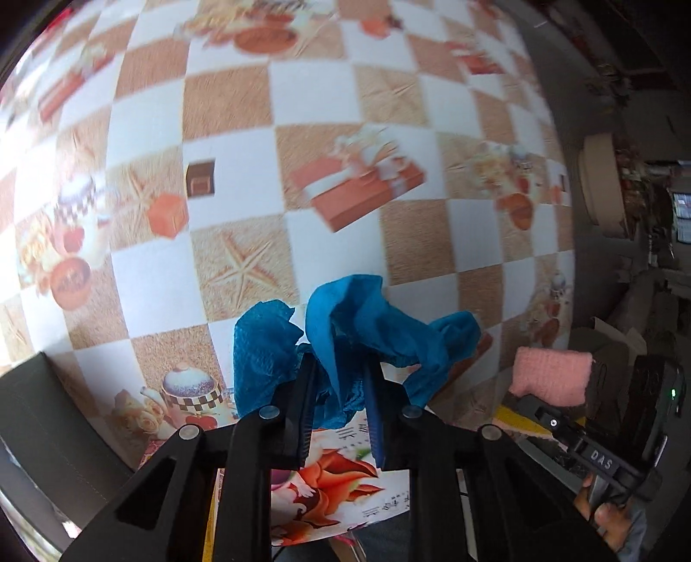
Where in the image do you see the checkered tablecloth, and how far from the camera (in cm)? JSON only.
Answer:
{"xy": [303, 99], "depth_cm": 16.1}

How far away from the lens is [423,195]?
202 millimetres

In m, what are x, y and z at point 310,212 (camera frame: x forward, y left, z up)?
(0.180, 0.020, 0.058)

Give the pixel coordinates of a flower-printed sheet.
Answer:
(336, 488)

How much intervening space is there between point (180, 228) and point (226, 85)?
118 millimetres

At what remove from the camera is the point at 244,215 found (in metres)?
0.167

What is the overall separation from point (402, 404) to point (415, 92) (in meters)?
0.249

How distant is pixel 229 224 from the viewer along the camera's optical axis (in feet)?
0.543

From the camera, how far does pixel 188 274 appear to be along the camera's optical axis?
0.162 metres

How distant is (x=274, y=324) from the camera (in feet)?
0.354

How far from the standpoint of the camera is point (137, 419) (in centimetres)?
16.2

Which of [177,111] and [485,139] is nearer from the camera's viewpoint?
[177,111]

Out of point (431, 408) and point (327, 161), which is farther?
point (431, 408)

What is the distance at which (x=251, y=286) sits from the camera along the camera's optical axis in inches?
6.97

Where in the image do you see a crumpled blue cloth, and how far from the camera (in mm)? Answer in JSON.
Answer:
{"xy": [346, 319], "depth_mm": 103}

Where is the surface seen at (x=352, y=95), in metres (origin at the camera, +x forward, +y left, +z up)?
(0.170, -0.011, 0.162)

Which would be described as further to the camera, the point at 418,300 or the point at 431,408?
the point at 431,408

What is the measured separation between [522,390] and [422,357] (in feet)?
0.648

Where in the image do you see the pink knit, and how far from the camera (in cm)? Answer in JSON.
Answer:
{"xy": [552, 374], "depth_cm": 18.2}

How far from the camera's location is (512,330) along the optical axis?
26.2 cm

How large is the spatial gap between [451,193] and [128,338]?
294 mm
